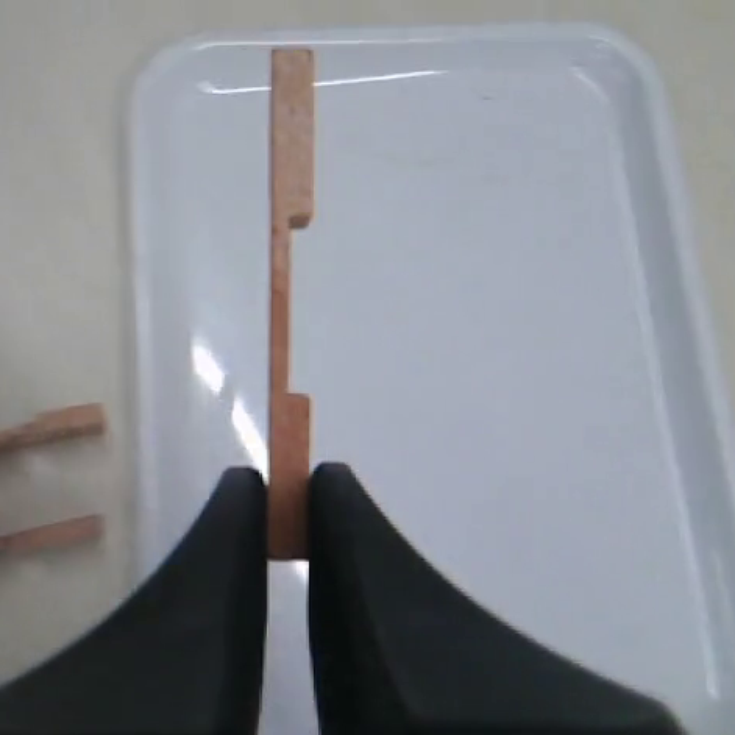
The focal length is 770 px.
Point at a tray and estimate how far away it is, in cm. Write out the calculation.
Position in the image: (503, 331)
Edge pixels: (137, 396), (720, 384)
Apparent size = sqrt((720 - 137)**2 + (396 - 384)**2) = 583 px
Physical size ~ 20.1 cm
Depth = focal length * physical size / apparent size = 770 * 20.1 / 583 = 26.5 cm
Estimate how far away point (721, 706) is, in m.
0.250
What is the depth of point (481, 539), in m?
0.252
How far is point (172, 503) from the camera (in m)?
0.237
